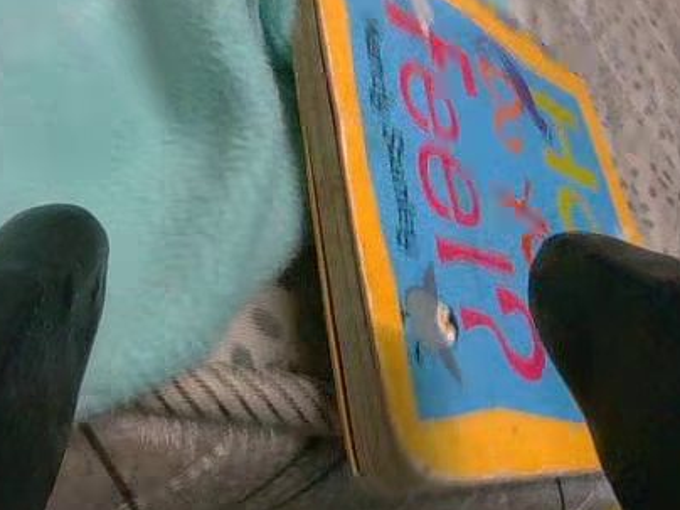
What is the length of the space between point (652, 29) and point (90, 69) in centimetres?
36.4

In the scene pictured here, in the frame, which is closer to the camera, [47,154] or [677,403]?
[677,403]

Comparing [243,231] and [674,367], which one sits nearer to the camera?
[674,367]

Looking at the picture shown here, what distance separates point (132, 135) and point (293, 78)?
0.136 feet

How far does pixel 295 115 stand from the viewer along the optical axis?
14.0 cm

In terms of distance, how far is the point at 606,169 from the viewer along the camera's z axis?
257 mm

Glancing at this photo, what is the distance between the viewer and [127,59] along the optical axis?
118mm

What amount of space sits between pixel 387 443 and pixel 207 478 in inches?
1.23

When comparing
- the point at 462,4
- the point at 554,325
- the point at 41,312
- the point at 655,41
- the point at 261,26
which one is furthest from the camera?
the point at 655,41

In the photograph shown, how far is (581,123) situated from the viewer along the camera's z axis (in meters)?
0.255

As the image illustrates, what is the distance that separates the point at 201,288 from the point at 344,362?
0.030 m

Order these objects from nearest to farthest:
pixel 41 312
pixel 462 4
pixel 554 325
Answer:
pixel 41 312
pixel 554 325
pixel 462 4

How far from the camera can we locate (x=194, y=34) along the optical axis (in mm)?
120

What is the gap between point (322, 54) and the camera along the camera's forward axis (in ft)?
0.458

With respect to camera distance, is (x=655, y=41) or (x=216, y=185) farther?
(x=655, y=41)

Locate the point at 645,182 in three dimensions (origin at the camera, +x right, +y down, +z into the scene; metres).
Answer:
(0.131, -0.032, 0.306)

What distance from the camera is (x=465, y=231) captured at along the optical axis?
0.528ft

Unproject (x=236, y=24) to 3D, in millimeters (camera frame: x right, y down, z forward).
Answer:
(-19, -42, 121)

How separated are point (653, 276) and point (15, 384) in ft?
0.228

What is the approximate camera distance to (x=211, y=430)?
0.115 metres

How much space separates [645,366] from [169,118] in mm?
85

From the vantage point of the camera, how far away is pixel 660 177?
320 millimetres

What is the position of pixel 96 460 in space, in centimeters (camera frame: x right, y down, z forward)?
(-3.7, 3.1, 10.3)
